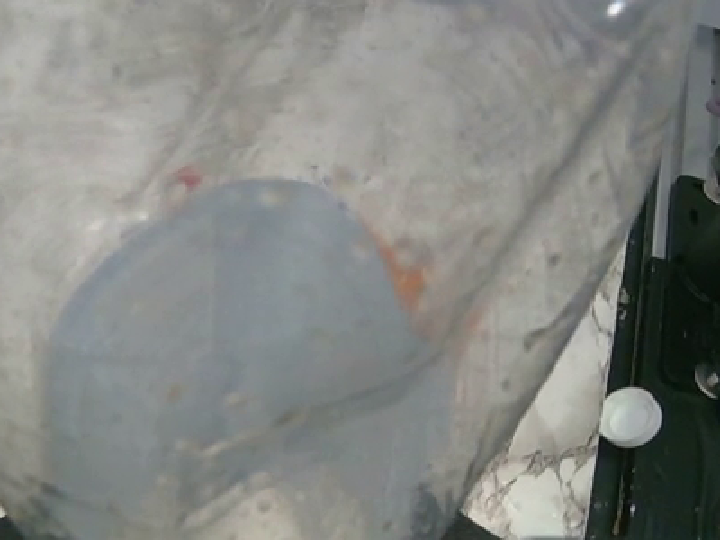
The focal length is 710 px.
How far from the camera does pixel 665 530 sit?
444 mm

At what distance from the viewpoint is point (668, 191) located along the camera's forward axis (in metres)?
0.61

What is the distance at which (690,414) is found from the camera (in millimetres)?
493

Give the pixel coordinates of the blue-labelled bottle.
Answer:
(297, 161)

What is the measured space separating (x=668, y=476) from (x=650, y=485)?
0.59 inches

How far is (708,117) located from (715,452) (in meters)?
0.33

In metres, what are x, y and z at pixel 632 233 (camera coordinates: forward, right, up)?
(0.587, 0.214, 0.028)

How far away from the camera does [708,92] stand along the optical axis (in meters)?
0.69

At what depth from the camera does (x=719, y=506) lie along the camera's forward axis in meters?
0.46

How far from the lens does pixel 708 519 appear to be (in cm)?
45.2

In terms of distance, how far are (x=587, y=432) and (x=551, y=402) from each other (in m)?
0.03

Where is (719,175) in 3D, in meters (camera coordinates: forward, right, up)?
(0.484, 0.229, 0.059)

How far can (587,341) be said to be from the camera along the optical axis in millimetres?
517

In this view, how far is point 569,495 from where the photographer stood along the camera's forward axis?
17.65 inches

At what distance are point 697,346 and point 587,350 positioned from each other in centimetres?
8.0
